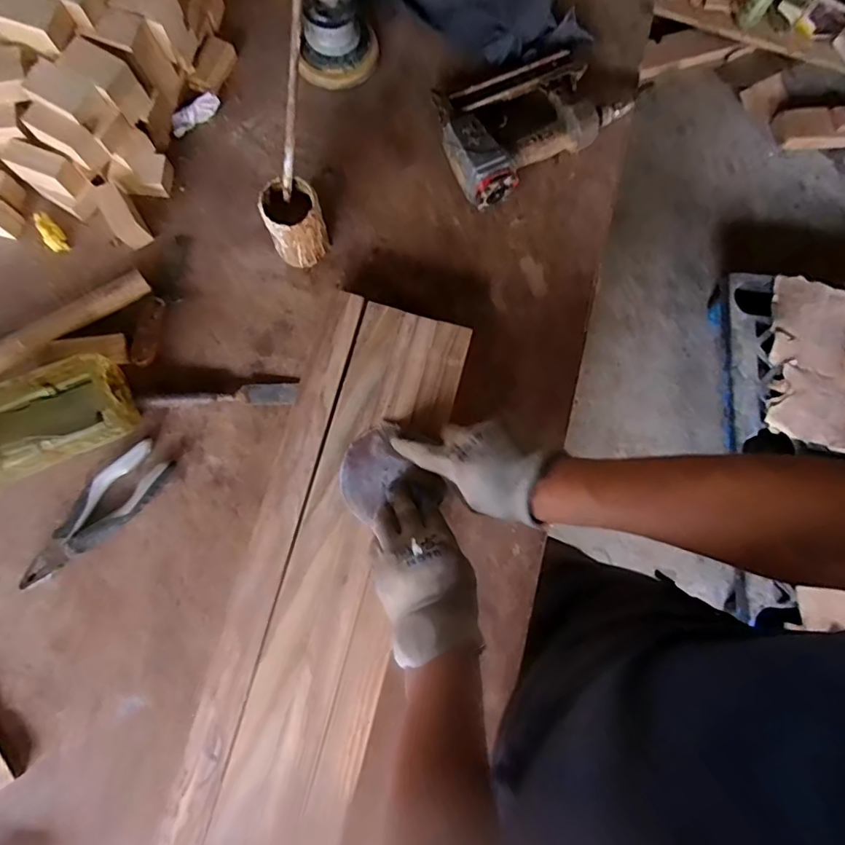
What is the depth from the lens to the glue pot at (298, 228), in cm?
59.2
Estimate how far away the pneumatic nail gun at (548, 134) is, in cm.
66.4
